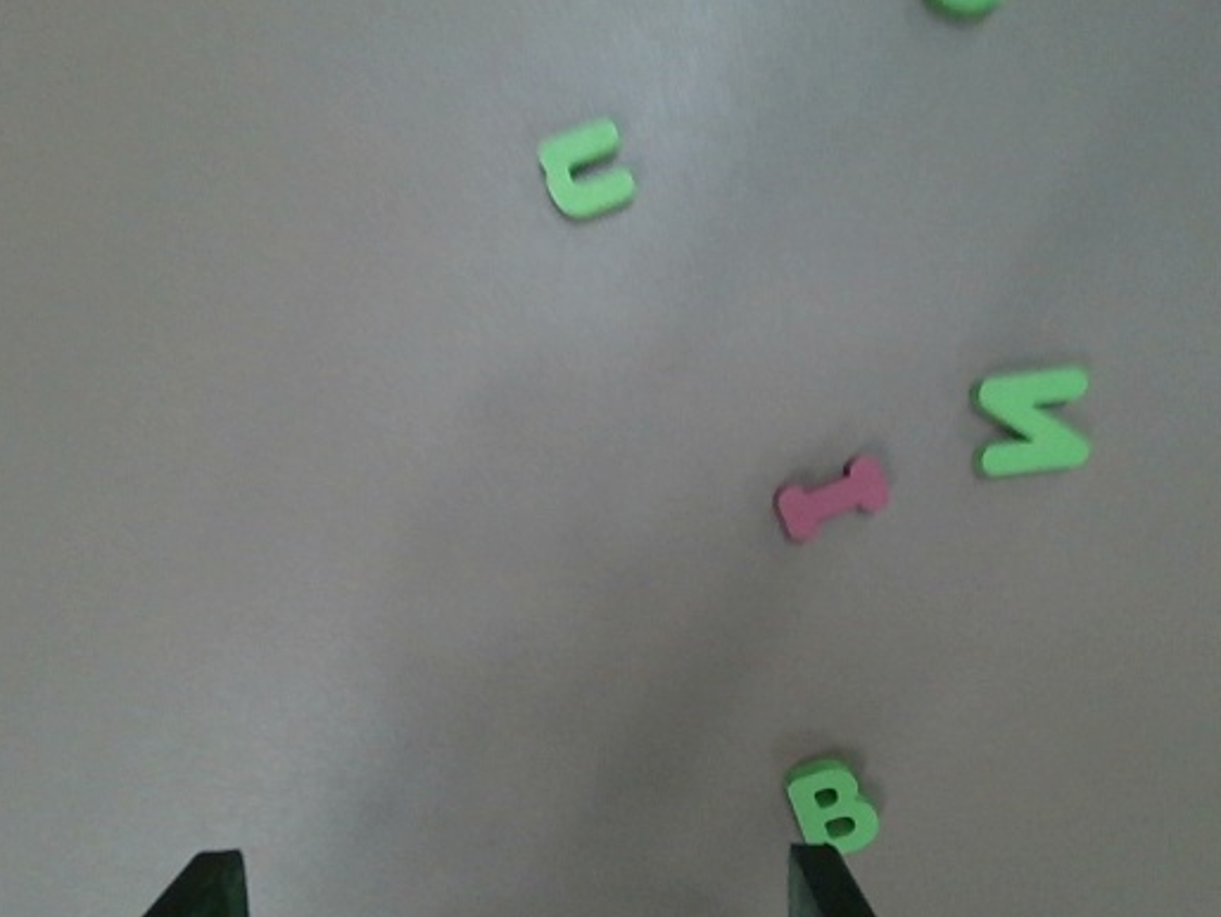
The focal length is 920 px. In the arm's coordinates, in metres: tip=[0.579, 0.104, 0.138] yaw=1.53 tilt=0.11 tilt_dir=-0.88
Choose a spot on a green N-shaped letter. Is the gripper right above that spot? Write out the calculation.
Green N-shaped letter: at (1015, 397)
Spot straight below the gripper: (577, 627)
Offset right in the image: about 0.132 m
Offset up in the image: about 0.073 m
Image right, in the arm's axes = (cos(yaw), sin(yaw)) = (cos(1.53), sin(1.53)) = (0.041, 0.999)
Image up, in the arm's axes = (-sin(yaw), cos(yaw)) = (-0.999, 0.041)
Move = offset right * image right + offset up * image up = 0.132 * (0.041, 0.999) + 0.073 * (-0.999, 0.041) = (-0.068, 0.135) m
Goal = tip + move = (0.579, 0.104) + (-0.068, 0.135) = (0.511, 0.239) m
Distance to move = sqrt((-0.068)^2 + 0.135^2) = 0.151 m
Lined up (within 0.02 m)? 0.151 >= 0.02, so no
